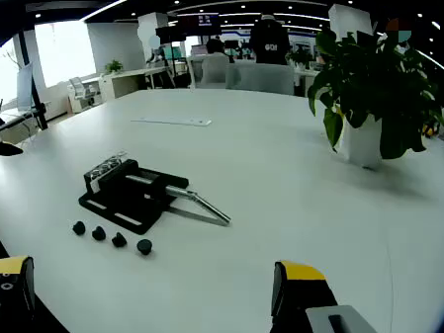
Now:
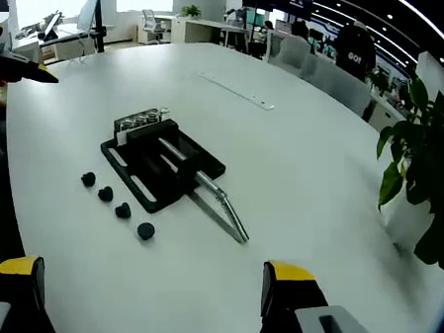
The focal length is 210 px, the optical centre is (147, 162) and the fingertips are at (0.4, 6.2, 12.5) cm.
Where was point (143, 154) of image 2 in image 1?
[117, 194]
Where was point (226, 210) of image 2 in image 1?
[203, 206]
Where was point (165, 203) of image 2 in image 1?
[150, 223]
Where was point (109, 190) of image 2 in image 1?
[100, 229]
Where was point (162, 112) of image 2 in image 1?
[120, 155]
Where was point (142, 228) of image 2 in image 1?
[141, 245]
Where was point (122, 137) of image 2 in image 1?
[95, 185]
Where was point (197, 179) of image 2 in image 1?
[168, 193]
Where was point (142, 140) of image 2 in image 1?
[113, 182]
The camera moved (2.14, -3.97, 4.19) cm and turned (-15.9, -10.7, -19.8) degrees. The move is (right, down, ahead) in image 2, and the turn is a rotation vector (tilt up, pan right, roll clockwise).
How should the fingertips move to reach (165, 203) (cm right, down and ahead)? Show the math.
In image 1: (150, 223)
Lens distortion: small
With the camera's turn undone = (150, 223) rotated by (15.9, 10.7, 19.8) degrees = (178, 169)
Parallax in y = 169 - 203 = -34 px
Pixels from centre = 169 - 162 = 7 px
Depth = (focal length * move down - pixels from centre * move ahead) / parallax = (210 * (-3.97) - 7 * 4.19) / (-34) = (-833.7 - 29.33) / (-34) = -863.03 / (-34) = 25.4 cm
Right of the camera = (x - centre x) * depth / focal length = (165 - 147) * 25.4 / 210 = 2.2 cm
Down from the camera = (y - centre y) * depth / focal length = (203 - 162) * 25.4 / 210 = 5.0 cm
From the fingertips = (right, down, depth) - fingertips = (2.2, 5.0, 25.4) - (0.4, 6.2, 12.5) = (1.8, -1.2, 12.9) cm
Would closing now pinch that exact spot? no
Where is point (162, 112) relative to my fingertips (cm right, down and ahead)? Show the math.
In image 1: (120, 155)
Lens distortion: too large to triangulate
Estimated depth ≈ 32.1 cm
Right of the camera ≈ 2.4 cm
Down from the camera ≈ -7.8 cm
From the fingertips = (right, down, depth) - fingertips = (2.4, -7.8, 32.1) - (0.4, 6.2, 12.5) = (2.0, -14.0, 19.6) cm
Would closing now pinch that exact spot? no
